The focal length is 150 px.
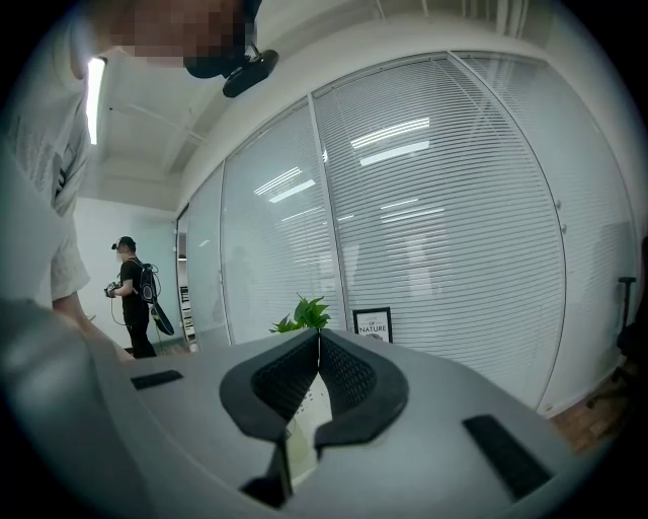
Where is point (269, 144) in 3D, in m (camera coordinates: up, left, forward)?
(0.871, 0.420, 1.001)

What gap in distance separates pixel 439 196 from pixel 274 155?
1.06 m

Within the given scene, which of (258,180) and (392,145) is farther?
(258,180)

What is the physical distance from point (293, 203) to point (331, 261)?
0.42 meters

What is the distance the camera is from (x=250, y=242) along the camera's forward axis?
1.03 metres

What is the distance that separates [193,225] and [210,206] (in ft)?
1.79

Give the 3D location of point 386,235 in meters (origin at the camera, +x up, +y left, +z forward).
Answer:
(0.088, -0.266, 0.623)

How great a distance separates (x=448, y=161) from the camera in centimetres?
48.9

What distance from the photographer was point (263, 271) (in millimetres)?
955

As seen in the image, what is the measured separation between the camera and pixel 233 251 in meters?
1.13

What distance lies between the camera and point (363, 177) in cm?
66.9

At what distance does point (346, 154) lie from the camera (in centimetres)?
71.0

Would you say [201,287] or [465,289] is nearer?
[465,289]

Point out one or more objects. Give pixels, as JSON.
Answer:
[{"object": "person", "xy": [133, 295]}]

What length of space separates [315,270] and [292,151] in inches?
31.00

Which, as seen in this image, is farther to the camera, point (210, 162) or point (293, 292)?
point (210, 162)

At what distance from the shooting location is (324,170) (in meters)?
0.76

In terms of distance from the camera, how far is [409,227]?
0.58 meters
